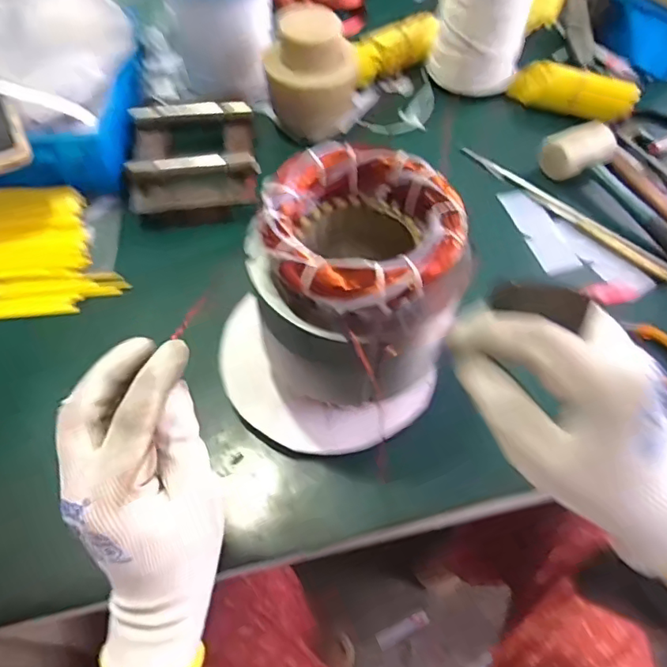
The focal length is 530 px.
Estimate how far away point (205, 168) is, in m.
0.596
